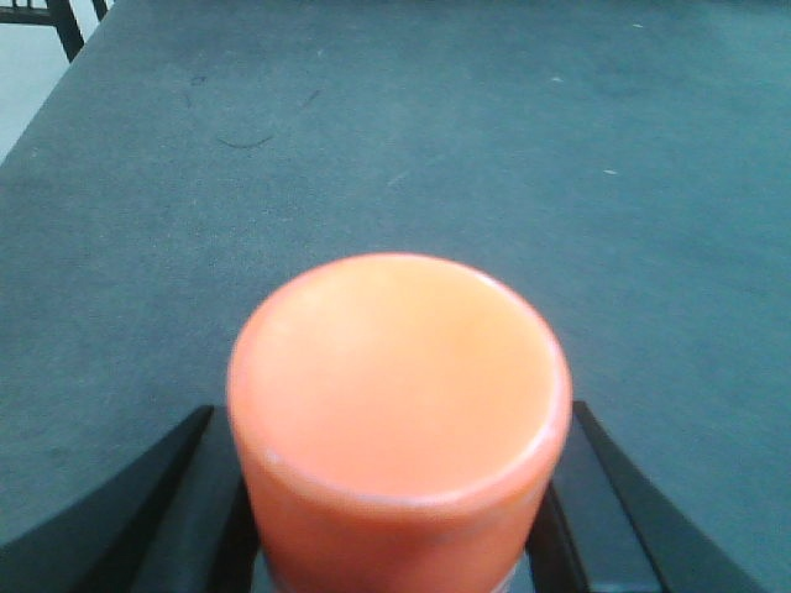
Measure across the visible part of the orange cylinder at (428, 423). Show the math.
Physical size ≈ 4.1 cm
Edge pixels: (231, 423), (567, 423)
Size in the image = 567 - 231 = 336 px
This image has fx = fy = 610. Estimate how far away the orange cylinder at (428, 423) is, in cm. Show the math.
Distance = focal length × physical size / size in the image = 610 × 4.1 / 336 = 7.4 cm
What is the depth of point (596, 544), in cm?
7.5
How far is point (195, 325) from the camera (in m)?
0.35
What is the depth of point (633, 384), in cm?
32.5
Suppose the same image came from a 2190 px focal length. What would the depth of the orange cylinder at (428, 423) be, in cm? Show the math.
Distance = focal length × physical size / size in the image = 2190 × 4.1 / 336 = 26.7 cm
